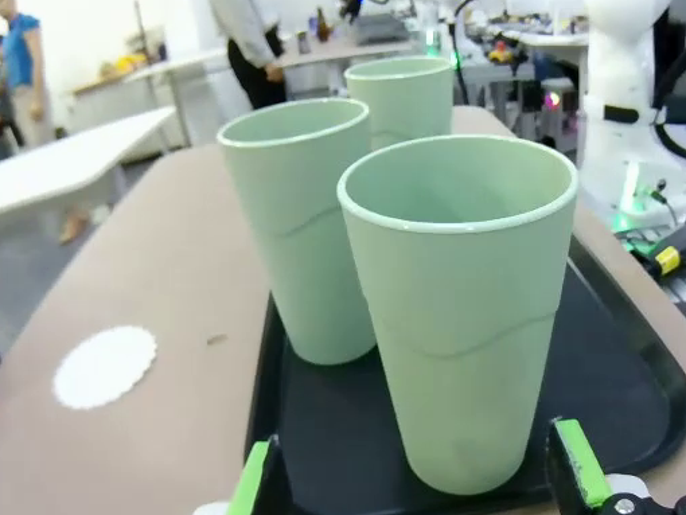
[request] Does the cup have a width larger than 0.03 m?
[reply] yes
[request] The black tray seen at [612, 378] doesn't move. Which way, right or left, does the cup need to travel in the image to reach it?
[reply] right
[request] With the camera as the reference point, is the black tray seen at [612, 378] closer or farther than the cup?
[reply] farther
